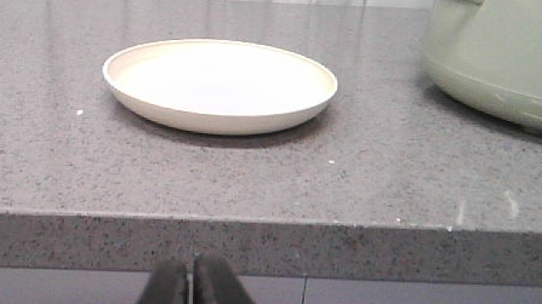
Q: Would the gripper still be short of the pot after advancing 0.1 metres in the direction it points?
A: yes
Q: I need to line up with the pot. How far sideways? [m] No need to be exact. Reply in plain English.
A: Probably 0.25 metres right.
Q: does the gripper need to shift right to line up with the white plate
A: yes
